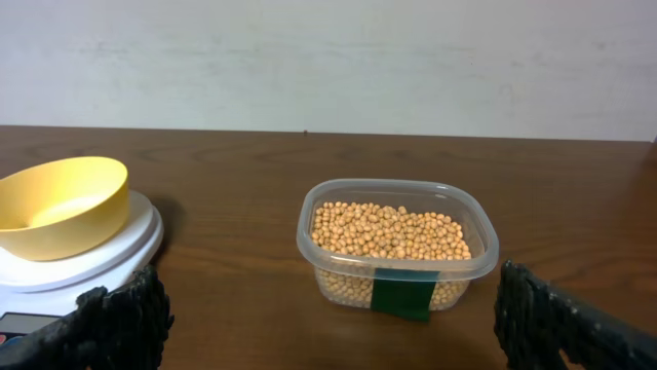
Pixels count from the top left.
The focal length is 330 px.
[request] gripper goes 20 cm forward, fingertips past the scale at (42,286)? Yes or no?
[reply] yes
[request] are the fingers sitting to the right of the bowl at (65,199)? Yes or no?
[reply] yes
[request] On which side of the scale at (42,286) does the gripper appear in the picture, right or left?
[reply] right
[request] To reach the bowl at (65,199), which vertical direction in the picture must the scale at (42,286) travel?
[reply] up
